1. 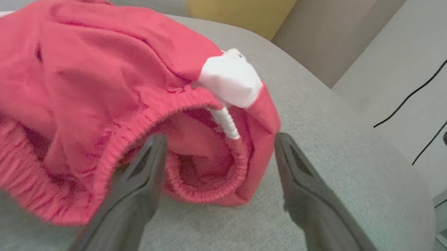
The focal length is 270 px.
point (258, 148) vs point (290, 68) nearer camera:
Point (258, 148).
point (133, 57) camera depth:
5 inches.
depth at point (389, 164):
15 inches.
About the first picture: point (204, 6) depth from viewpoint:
26 inches.
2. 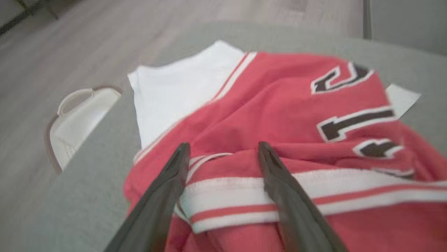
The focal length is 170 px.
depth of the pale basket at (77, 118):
21 inches.
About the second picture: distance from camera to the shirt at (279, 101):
5 inches.
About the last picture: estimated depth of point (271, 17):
36 inches.
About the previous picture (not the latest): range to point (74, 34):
5 inches.
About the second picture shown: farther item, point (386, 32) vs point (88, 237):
Point (386, 32).
